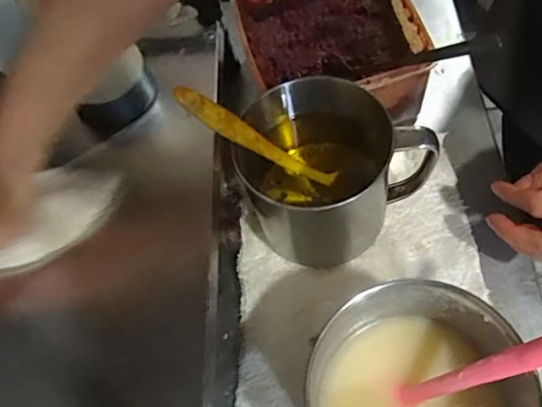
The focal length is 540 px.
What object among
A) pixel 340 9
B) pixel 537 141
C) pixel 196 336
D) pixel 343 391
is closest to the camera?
pixel 343 391

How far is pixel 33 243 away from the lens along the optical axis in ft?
1.315

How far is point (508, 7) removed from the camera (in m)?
0.583

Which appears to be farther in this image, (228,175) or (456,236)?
(228,175)

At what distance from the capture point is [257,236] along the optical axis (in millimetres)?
455

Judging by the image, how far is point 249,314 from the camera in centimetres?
42.7

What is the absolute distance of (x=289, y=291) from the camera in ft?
1.425

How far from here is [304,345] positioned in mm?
415

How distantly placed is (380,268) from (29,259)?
26.0 cm

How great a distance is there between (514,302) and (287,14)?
1.065 ft

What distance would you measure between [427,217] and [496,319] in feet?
0.498

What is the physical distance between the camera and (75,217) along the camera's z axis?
16.04 inches

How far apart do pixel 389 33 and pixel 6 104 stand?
321 millimetres

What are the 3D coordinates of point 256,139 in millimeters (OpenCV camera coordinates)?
(-9, -45, 378)

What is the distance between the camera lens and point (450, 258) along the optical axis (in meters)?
0.422

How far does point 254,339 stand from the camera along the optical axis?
419 mm

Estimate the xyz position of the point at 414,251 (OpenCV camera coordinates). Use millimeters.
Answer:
(115, 38, 428)

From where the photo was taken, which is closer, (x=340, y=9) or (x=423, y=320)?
(x=423, y=320)

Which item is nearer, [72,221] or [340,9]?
[72,221]

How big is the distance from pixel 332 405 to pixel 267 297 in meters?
0.106

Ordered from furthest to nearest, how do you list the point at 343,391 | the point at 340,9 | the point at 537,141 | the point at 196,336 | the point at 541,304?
the point at 537,141 → the point at 340,9 → the point at 196,336 → the point at 541,304 → the point at 343,391

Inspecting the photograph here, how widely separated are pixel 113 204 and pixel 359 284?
198mm

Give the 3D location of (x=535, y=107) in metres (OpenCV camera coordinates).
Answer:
(0.314, -0.114, 0.616)
